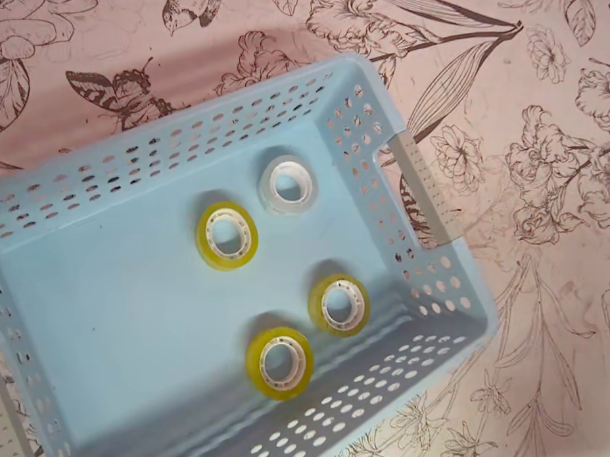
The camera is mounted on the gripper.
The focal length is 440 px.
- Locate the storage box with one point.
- x=102, y=297
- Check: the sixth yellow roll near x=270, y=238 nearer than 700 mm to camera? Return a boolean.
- not in this picture
